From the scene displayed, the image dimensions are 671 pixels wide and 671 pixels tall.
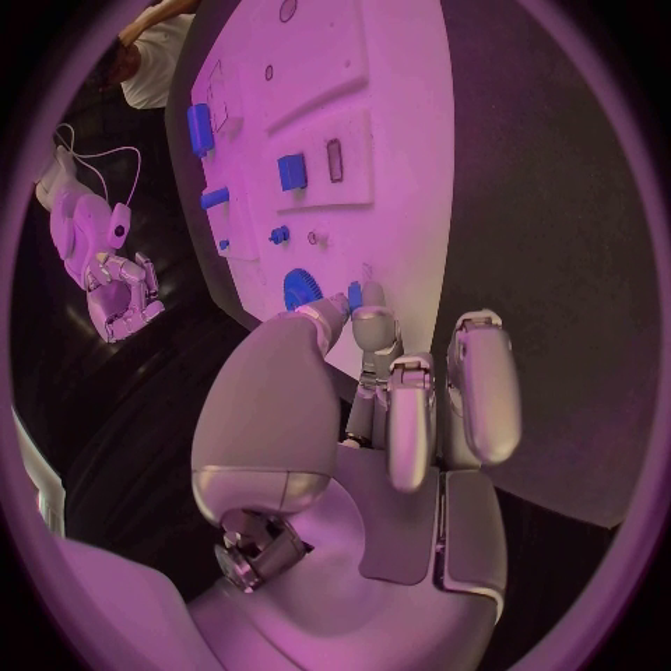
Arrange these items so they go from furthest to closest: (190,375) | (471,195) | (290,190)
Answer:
1. (190,375)
2. (290,190)
3. (471,195)

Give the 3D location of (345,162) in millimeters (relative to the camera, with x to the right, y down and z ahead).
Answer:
(5, -96, 112)

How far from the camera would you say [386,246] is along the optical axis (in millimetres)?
135

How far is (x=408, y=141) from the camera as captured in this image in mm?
88

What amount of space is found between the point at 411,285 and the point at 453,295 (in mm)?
32

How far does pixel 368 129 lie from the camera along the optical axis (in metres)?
0.095

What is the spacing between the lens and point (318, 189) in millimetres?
136

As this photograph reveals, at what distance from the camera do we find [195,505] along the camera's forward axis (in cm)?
38.5

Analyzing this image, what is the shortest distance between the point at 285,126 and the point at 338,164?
0.231ft

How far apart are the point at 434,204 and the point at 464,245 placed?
28 millimetres

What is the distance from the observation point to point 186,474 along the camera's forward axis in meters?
0.438

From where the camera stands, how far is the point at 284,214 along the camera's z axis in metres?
0.182

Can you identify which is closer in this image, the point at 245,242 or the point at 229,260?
the point at 245,242

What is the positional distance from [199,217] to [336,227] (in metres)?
0.452

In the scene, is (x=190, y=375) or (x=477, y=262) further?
(x=190, y=375)

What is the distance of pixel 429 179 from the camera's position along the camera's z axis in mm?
94

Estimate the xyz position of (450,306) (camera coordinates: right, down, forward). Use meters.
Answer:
(0.082, -0.017, 0.126)

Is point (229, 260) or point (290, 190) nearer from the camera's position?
point (290, 190)

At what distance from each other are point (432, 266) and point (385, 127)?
0.266 ft

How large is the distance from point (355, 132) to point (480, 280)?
0.113m

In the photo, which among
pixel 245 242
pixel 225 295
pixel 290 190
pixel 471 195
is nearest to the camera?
pixel 471 195

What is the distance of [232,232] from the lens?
0.808 feet

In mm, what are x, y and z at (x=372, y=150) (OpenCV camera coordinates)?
(22, -99, 103)
